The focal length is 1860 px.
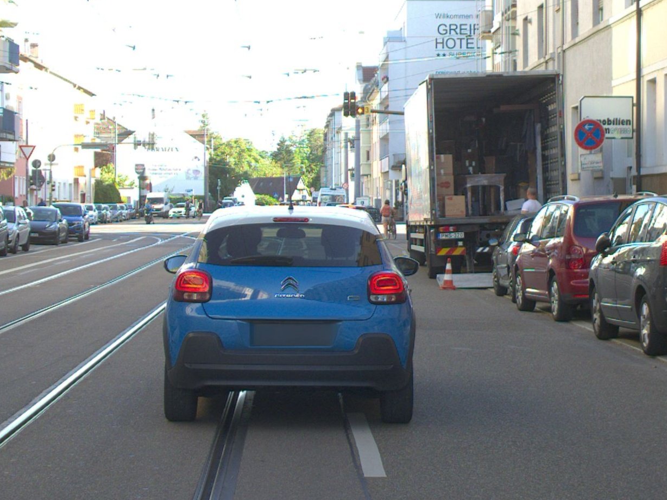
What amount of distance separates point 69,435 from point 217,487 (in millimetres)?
2457

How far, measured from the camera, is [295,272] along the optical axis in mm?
11918

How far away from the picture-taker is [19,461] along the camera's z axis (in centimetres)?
1088

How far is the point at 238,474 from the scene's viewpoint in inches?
416

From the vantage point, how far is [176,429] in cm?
1228

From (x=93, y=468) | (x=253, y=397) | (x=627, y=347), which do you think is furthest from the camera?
(x=627, y=347)

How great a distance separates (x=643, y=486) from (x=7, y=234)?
45144mm

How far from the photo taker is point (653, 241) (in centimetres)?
1922

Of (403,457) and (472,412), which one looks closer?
(403,457)

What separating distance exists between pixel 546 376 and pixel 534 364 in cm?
119

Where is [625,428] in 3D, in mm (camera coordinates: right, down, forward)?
(1966, 1191, 12559)

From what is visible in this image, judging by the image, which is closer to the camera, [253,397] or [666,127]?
[253,397]

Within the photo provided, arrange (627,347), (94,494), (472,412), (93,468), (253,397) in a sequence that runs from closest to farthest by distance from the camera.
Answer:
(94,494) → (93,468) → (253,397) → (472,412) → (627,347)

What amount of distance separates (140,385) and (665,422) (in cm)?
448

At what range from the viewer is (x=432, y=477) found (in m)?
10.3

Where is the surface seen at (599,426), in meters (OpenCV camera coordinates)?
(1.81, 1.19, 12.66)

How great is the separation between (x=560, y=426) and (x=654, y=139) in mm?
27338

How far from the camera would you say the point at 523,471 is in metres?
10.6

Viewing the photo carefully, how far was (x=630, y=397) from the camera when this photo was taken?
14698 millimetres

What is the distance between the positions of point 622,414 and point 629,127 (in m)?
26.5

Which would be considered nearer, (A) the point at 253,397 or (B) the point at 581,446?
(B) the point at 581,446

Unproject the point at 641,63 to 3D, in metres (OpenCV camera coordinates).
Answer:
(6.77, -4.09, 40.90)

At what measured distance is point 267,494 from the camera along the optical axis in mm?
9592
